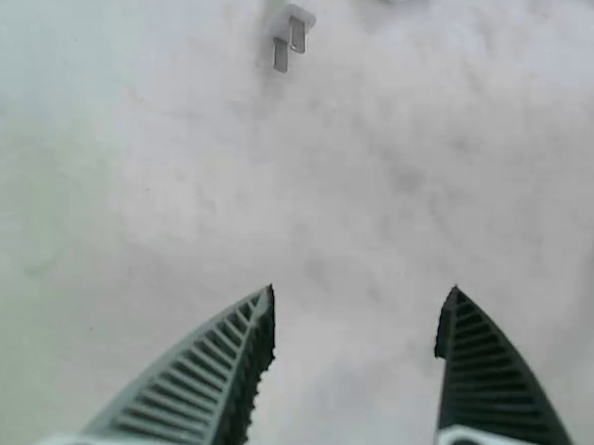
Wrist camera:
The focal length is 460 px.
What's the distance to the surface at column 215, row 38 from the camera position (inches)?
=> 7.7
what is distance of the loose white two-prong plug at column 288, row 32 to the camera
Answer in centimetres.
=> 17.8
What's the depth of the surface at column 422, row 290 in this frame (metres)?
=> 0.176
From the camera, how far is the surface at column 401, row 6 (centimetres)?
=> 18.8
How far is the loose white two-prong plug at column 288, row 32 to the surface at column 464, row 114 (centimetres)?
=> 7.6
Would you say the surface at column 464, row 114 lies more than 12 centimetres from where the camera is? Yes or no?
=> Yes.
